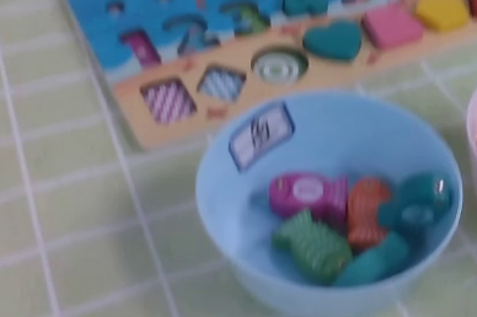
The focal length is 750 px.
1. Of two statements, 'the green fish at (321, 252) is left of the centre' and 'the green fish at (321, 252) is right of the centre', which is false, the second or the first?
The first
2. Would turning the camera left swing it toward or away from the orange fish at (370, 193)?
Away from
